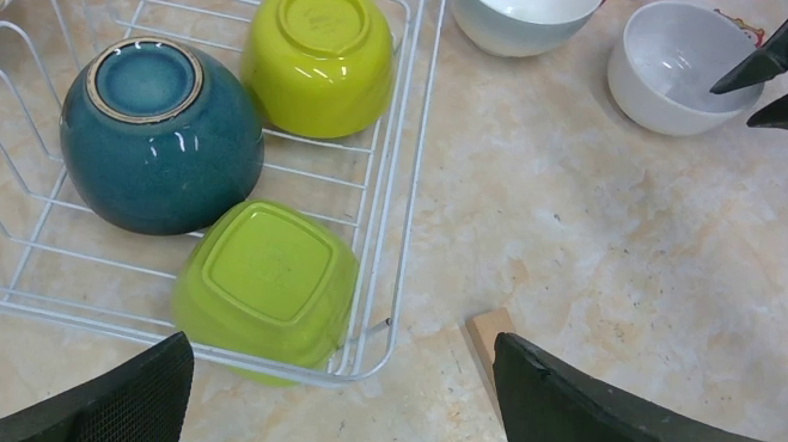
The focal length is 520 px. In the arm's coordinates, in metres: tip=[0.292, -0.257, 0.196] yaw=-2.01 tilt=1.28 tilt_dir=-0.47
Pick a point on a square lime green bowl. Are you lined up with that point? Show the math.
Square lime green bowl: pixel (266, 286)
Where the gripper would land if it went straight down: (311, 429)
Offset right in the picture ≈ -0.029 m
Offset up in the picture ≈ 0.062 m
Picture right, in the arm's axes = (cos(yaw), sin(yaw)) = (cos(-2.01), sin(-2.01)) = (-0.425, -0.905)
Picture up, in the arm's axes = (-sin(yaw), cos(yaw)) = (0.905, -0.425)
Move = offset right × picture right + offset up × picture up = -0.029 × (-0.425, -0.905) + 0.062 × (0.905, -0.425) = (0.068, 0.000) m
Target = tip + move = (0.292, -0.257) + (0.068, 0.000) = (0.360, -0.257) m
Length of the move = √(0.068² + 0.000²) = 0.068 m
Lined up (within 0.02 m)? 0.068 ≥ 0.02, so no
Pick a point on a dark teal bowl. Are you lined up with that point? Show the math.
Dark teal bowl: pixel (162, 136)
Where the gripper would land if it went straight down: (311, 429)
Offset right in the picture ≈ -0.088 m
Offset up in the picture ≈ 0.135 m
Picture right, in the arm's axes = (cos(yaw), sin(yaw)) = (cos(-2.01), sin(-2.01)) = (-0.425, -0.905)
Picture up, in the arm's axes = (-sin(yaw), cos(yaw)) = (0.905, -0.425)
Move = offset right × picture right + offset up × picture up = -0.088 × (-0.425, -0.905) + 0.135 × (0.905, -0.425) = (0.160, 0.022) m
Target = tip + move = (0.292, -0.257) + (0.160, 0.022) = (0.452, -0.235) m
Length of the move = √(0.160² + 0.022²) = 0.162 m
Lined up (within 0.02 m)? 0.162 ≥ 0.02, so no
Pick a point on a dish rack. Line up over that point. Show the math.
Dish rack: pixel (410, 172)
Where the gripper would land if it went straight down: (311, 429)
Offset right in the picture ≈ 0.068 m
Offset up in the picture ≈ 0.187 m
Picture right, in the arm's axes = (cos(yaw), sin(yaw)) = (cos(-2.01), sin(-2.01)) = (-0.425, -0.905)
Picture up, in the arm's axes = (-sin(yaw), cos(yaw)) = (0.905, -0.425)
Move = offset right × picture right + offset up × picture up = 0.068 × (-0.425, -0.905) + 0.187 × (0.905, -0.425) = (0.140, -0.141) m
Target = tip + move = (0.292, -0.257) + (0.140, -0.141) = (0.432, -0.398) m
Length of the move = √(0.140² + (-0.141)²) = 0.199 m
Lined up before the move (within 0.02 m)? 0.199 ≥ 0.02, so no
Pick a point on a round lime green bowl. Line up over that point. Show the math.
Round lime green bowl: pixel (318, 59)
Where the gripper would land if it went straight down: (311, 429)
Offset right in the picture ≈ -0.006 m
Offset up in the picture ≈ 0.213 m
Picture right, in the arm's axes = (cos(yaw), sin(yaw)) = (cos(-2.01), sin(-2.01)) = (-0.425, -0.905)
Picture up, in the arm's axes = (-sin(yaw), cos(yaw)) = (0.905, -0.425)
Move = offset right × picture right + offset up × picture up = -0.006 × (-0.425, -0.905) + 0.213 × (0.905, -0.425) = (0.195, -0.085) m
Target = tip + move = (0.292, -0.257) + (0.195, -0.085) = (0.487, -0.342) m
Length of the move = √(0.195² + (-0.085)²) = 0.213 m
Lined up before the move (within 0.02 m)? 0.213 ≥ 0.02, so no
